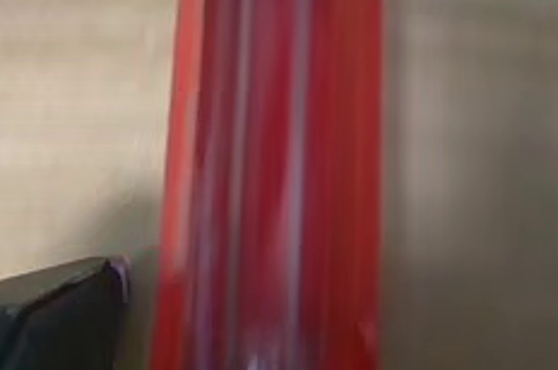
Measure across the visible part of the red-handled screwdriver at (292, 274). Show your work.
Real size ≈ 2.1 cm
Edge pixels: (159, 272), (378, 276)
Size in the image = √((378 − 159)² + (276 − 272)²) = 219 px
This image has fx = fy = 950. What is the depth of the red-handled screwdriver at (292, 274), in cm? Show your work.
Depth = focal length × real size / size in the image = 950 × 2.1 / 219 = 9.1 cm
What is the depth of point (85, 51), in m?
0.11
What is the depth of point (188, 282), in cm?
8.9
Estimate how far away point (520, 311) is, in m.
0.10
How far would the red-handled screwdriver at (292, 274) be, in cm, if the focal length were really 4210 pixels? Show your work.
Depth = focal length × real size / size in the image = 4210 × 2.1 / 219 = 40.4 cm
